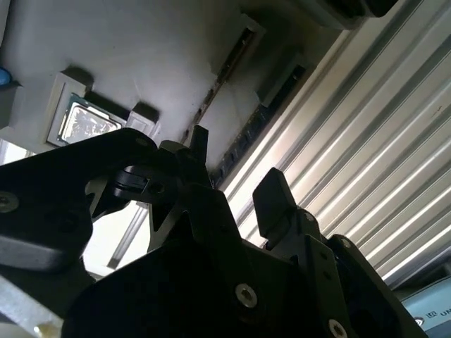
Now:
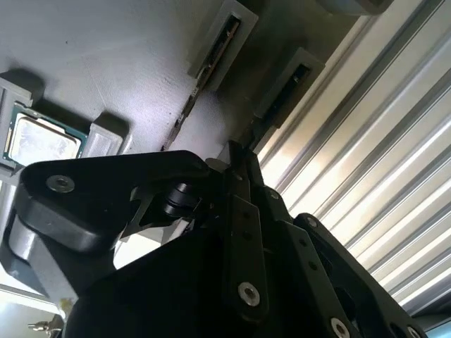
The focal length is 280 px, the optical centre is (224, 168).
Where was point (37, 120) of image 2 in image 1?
[88, 108]
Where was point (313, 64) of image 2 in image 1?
[308, 65]
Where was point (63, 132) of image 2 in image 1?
[107, 118]
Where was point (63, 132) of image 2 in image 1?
[108, 117]
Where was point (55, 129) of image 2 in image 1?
[101, 116]
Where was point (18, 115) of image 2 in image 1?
[73, 103]
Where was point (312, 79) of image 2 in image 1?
[307, 77]
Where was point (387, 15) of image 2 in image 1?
[366, 28]
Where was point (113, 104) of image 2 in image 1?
[147, 96]
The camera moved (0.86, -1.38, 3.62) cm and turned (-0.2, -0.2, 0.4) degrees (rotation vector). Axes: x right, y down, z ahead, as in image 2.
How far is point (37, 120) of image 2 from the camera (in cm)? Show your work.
Same point in image 1: (88, 108)
Lens distortion: small
Corrected for the turn = (88, 108) rotated by (0.2, 0.2, -0.4) degrees = (89, 108)
Parallax in x = 89 − 37 = 52 px
Pixels from centre = 89 − 224 = -135 px
Depth = (focal length × move right − pixels from centre × move ahead) ÷ parallax = (280 × 0.86 − (-135) × 3.62) ÷ 52 = (240.8 − (-488.7)) ÷ 52 = 729.5 ÷ 52 = 14.0 cm
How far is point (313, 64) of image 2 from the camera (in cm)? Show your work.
Same point in image 1: (308, 65)
Lens distortion: small
Corrected for the turn = (308, 65) rotated by (0.2, 0.2, -0.4) degrees = (308, 63)
Parallax in x = 308 − 313 = -5 px, too small to triangulate
Estimated depth ≈ 12.0 cm
